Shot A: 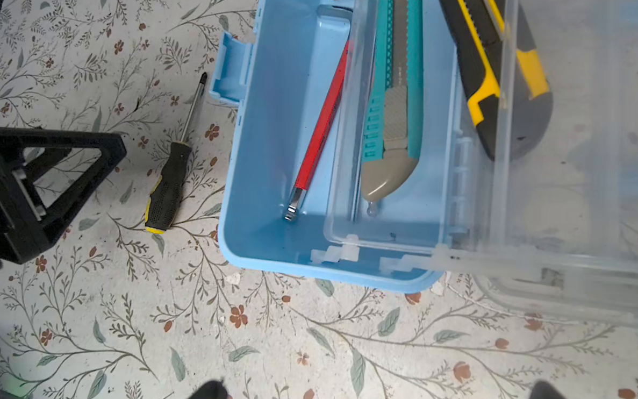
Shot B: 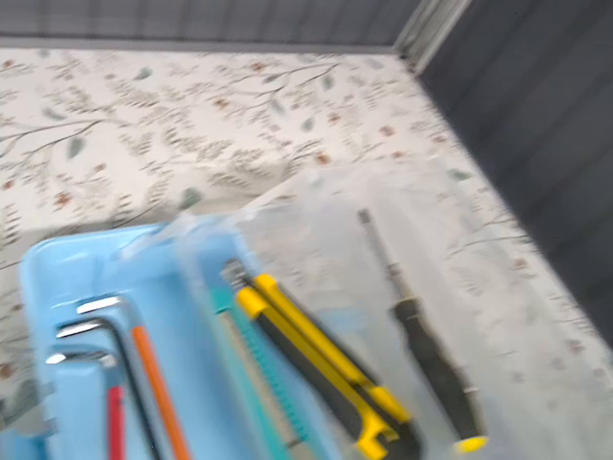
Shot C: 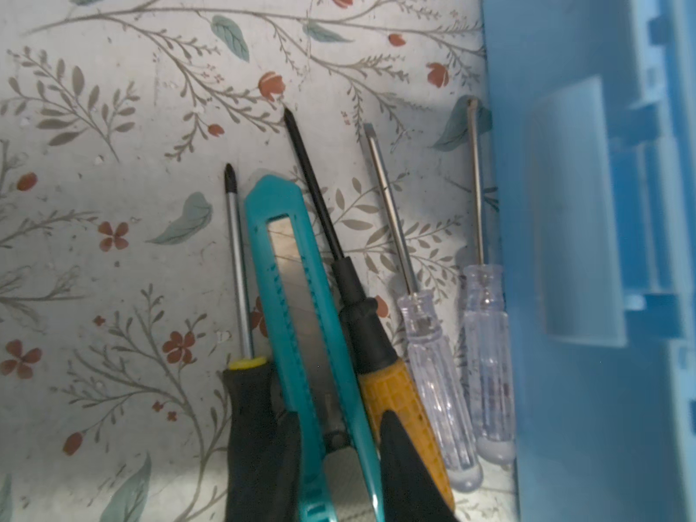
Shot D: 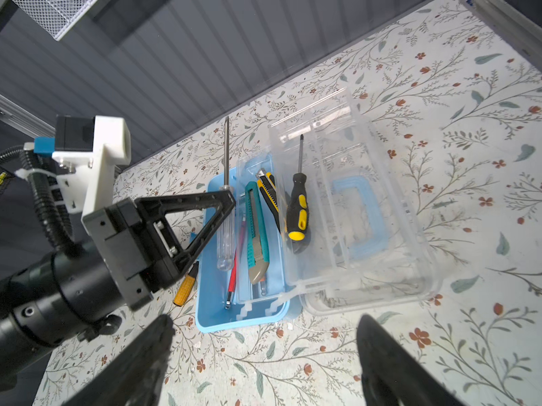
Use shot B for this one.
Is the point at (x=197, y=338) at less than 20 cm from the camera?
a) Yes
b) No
b
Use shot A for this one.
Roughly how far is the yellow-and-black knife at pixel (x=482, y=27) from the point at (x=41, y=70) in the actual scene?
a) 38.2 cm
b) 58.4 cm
b
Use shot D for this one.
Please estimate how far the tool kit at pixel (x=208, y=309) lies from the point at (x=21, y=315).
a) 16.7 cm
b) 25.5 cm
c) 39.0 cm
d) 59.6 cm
b
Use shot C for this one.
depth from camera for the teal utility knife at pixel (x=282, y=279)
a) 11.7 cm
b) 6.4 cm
a
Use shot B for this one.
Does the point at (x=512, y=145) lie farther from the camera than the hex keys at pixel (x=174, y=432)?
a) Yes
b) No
a
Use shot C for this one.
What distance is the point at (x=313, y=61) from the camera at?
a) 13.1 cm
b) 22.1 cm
a
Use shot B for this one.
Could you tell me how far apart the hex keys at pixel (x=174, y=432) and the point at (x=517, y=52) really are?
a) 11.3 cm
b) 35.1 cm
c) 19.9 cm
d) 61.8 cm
d
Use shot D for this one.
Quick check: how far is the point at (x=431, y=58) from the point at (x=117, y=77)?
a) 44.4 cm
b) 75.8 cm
b
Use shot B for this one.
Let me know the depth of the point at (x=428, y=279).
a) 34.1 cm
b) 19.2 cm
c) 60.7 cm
a
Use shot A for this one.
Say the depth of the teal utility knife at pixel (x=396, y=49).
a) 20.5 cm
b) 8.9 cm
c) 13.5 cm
a
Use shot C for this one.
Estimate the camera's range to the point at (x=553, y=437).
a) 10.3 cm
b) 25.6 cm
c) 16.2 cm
a
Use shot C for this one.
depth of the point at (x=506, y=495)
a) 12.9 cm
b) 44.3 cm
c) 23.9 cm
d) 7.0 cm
a
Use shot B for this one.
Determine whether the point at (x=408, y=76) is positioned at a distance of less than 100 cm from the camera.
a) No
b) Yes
b
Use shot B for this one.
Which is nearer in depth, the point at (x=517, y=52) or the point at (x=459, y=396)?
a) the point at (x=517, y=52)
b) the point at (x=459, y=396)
b
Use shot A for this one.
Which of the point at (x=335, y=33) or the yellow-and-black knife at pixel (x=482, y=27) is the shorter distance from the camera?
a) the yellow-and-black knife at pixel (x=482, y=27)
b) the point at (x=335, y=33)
a
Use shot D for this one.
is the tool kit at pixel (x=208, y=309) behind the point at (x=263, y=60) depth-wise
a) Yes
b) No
b
